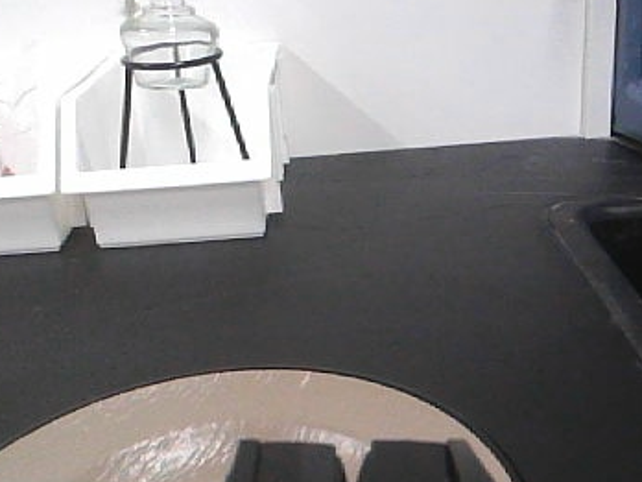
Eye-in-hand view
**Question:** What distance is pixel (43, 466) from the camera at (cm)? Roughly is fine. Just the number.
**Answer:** 37

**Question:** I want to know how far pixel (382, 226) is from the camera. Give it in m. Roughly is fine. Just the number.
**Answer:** 0.71

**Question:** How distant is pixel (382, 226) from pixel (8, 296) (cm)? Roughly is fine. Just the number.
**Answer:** 28

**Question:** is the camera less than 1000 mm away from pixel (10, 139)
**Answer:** Yes

